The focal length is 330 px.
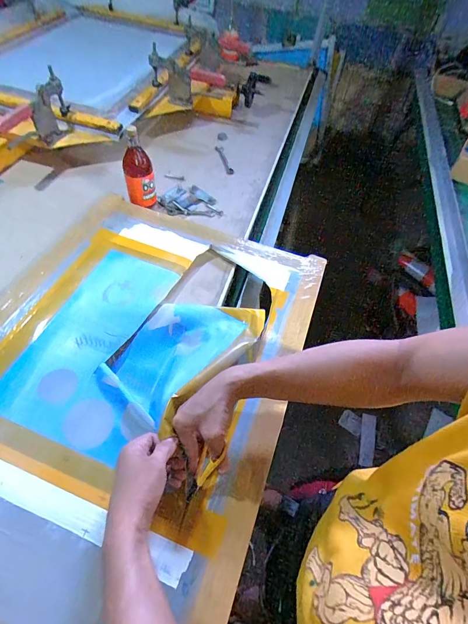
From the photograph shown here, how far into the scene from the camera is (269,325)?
60.5cm

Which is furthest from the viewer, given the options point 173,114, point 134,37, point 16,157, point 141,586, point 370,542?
point 134,37

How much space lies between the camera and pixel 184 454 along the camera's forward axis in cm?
44.0

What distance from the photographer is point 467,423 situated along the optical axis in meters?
0.278

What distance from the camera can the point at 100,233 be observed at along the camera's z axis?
699mm

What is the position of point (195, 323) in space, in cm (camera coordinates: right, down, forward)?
(-7.2, 2.1, 60.7)

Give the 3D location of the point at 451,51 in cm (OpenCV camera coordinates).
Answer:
(106.4, -127.5, 160.6)

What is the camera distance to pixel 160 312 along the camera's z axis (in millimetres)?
616

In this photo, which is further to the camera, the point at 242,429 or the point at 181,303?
the point at 181,303

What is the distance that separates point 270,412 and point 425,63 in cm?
198.5

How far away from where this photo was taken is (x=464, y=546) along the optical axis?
0.214 meters

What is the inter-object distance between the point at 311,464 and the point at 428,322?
5.338 feet

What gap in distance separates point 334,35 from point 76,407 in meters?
2.019

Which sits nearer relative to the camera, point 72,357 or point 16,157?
point 72,357

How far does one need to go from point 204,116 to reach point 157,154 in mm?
253

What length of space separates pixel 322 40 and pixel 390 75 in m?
0.449

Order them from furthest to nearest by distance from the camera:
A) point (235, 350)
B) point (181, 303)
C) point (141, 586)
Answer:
point (181, 303)
point (235, 350)
point (141, 586)

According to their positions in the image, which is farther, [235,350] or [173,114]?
[173,114]

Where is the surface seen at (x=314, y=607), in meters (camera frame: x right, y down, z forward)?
(0.075, 0.275, 0.306)

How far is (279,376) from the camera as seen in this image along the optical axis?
1.415 ft

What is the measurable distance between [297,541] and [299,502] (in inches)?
1.80

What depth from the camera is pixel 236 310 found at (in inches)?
24.08

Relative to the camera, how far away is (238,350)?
56.0cm
